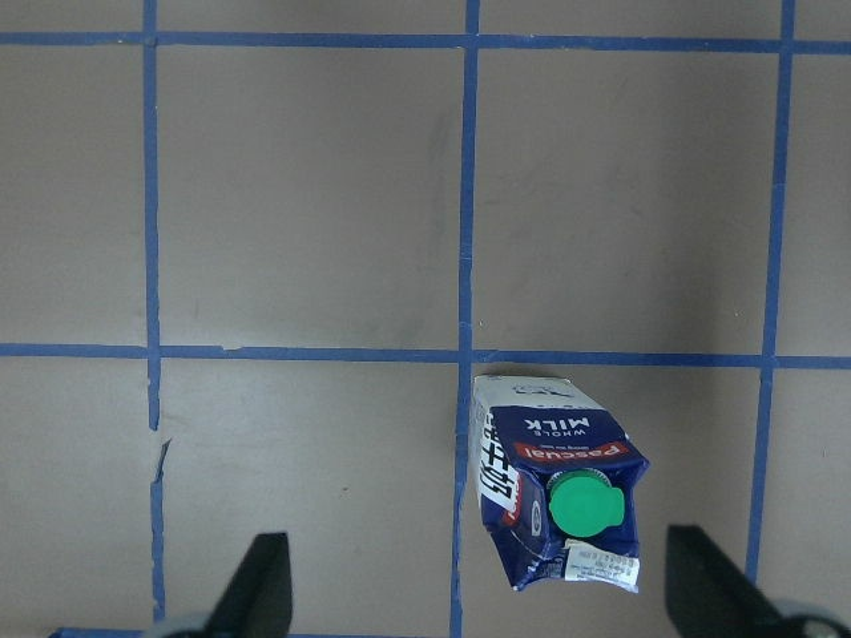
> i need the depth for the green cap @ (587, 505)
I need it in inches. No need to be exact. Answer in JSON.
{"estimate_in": 12}
